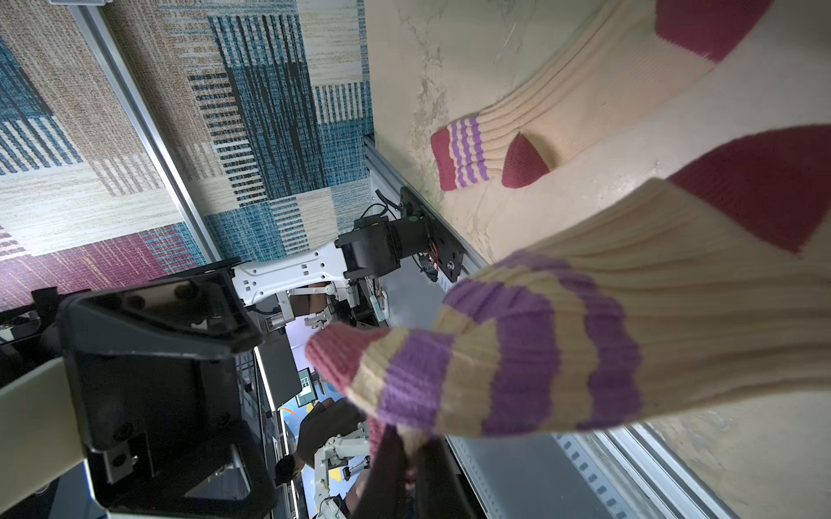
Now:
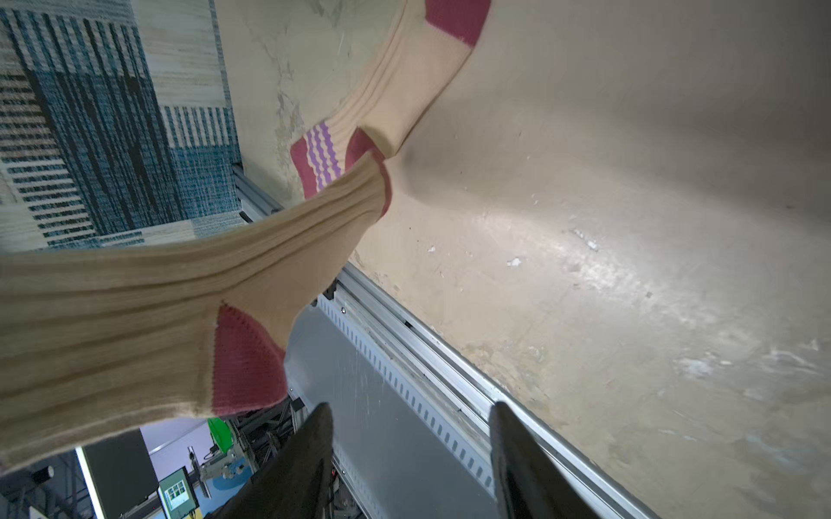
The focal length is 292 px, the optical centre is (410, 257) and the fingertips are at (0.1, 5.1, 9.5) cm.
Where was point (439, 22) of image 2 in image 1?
[674, 36]
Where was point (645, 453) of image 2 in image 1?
out of view
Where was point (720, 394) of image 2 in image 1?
out of view
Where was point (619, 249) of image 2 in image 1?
out of view
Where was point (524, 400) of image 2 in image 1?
[686, 457]
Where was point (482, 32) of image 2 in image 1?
[737, 46]
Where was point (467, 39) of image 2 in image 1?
[714, 55]
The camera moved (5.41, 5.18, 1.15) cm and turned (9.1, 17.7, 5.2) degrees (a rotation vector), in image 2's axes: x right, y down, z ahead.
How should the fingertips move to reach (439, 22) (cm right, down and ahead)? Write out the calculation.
Match in image 1: (674, 36)
Lens distortion: small
Without the rotation = (674, 36) rotated by (-9.1, -17.7, -5.2) degrees = (515, 118)
Parallax in y = 118 − 22 = 96 px
Pixels from centre = 118 − 257 = -139 px
Depth = (focal length × move down − pixels from centre × move ahead) ÷ parallax = (292 × 5.18 − (-139) × 1.15) ÷ 96 = (1512.56 − (-159.85)) ÷ 96 = 1672.41 ÷ 96 = 17.4 cm
Right of the camera ≈ 1.7 cm
Down from the camera ≈ -13.0 cm
From the fingertips = (right, down, depth) − fingertips = (1.7, -13.0, 17.4) − (0.1, 5.1, 9.5) = (1.6, -18.1, 7.9) cm
Between the fingers? no
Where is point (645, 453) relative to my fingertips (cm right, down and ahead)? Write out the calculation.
Match in image 1: out of view, so can't triangulate
Depth ≈ 18.4 cm
Right of the camera ≈ 14.8 cm
Down from the camera ≈ 11.6 cm
From the fingertips = (right, down, depth) − fingertips = (14.8, 11.6, 18.4) − (0.1, 5.1, 9.5) = (14.7, 6.5, 8.9) cm
Between the fingers? no
